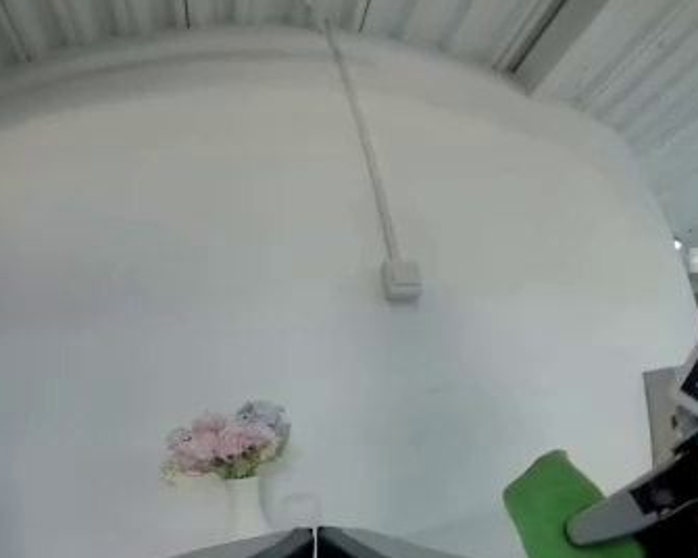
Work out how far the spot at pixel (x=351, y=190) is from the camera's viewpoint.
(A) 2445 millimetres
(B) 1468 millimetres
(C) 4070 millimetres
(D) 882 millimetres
D
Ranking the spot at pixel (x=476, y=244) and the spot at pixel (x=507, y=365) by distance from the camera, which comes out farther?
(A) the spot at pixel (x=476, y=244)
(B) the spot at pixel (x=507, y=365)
A
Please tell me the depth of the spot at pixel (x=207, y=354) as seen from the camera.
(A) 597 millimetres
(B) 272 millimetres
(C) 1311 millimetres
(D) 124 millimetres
A
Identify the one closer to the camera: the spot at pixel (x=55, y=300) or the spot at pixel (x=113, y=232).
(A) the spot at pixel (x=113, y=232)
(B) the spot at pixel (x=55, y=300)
B
